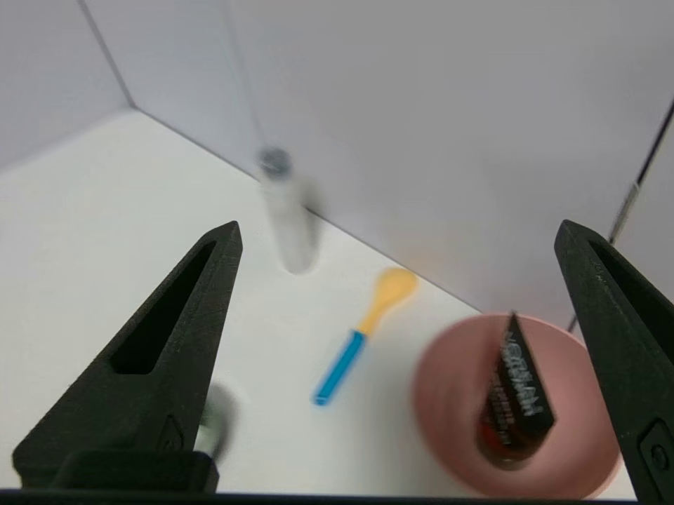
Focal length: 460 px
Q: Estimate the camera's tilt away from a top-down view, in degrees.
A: 44 degrees
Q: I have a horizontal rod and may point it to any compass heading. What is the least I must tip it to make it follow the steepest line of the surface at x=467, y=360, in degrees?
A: 61 degrees
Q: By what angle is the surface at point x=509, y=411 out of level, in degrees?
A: 85 degrees
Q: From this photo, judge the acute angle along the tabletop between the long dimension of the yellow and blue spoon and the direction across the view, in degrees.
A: 53 degrees
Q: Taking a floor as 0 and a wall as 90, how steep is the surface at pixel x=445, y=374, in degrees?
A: 61 degrees
